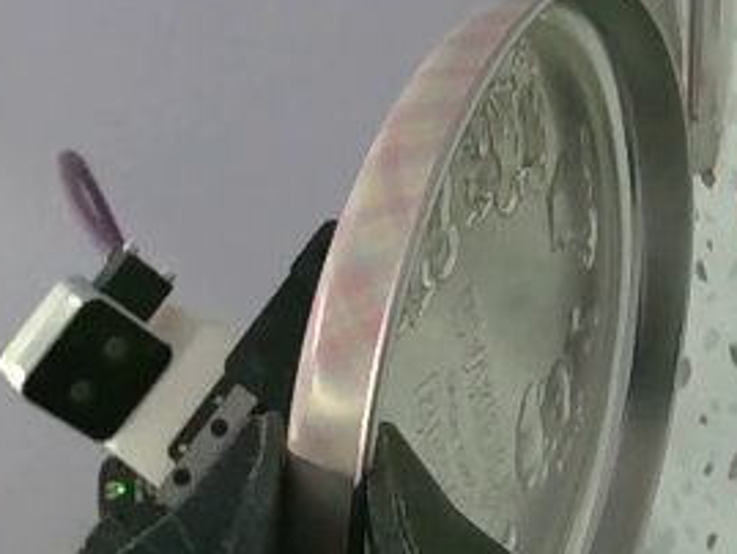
- Can you tell how far pixel column 412, row 473 is from the camera?
- About 4.6in
- distance camera pixel column 628, row 316
- About 8.9in
- Seen from the camera, which is farther off, pixel column 280, row 377 or pixel column 256, row 207?
- Pixel column 256, row 207
